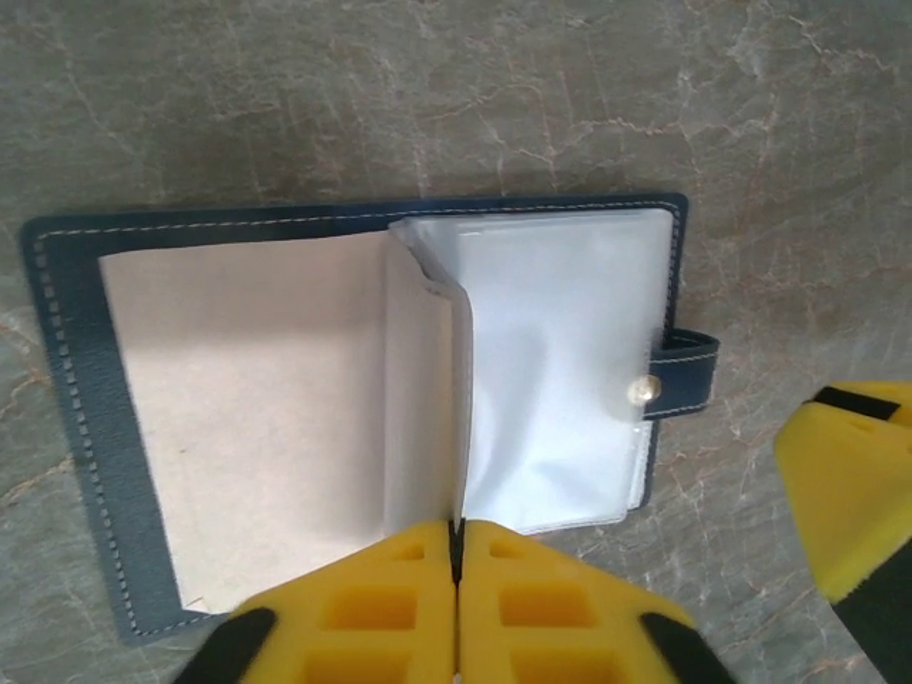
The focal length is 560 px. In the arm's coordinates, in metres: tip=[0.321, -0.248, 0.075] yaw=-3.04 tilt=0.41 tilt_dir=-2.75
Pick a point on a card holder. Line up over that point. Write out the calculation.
Card holder: at (271, 412)
Going straight down, the gripper lands at: (412, 478)
Offset right in the image ≈ -0.024 m
Offset up in the image ≈ 0.002 m
Image right, in the arm's axes = (cos(yaw), sin(yaw)) = (cos(-3.04), sin(-3.04)) = (-0.995, -0.101)
Image up, in the arm's axes = (-sin(yaw), cos(yaw)) = (0.101, -0.995)
Move = offset right * image right + offset up * image up = -0.024 * (-0.995, -0.101) + 0.002 * (0.101, -0.995) = (0.024, 0.000) m
Goal = tip + move = (0.321, -0.248) + (0.024, 0.000) = (0.345, -0.248) m
Length of the move = sqrt(0.024^2 + 0.000^2) = 0.024 m
Lined up already (within 0.02 m)? 0.024 >= 0.02, so no
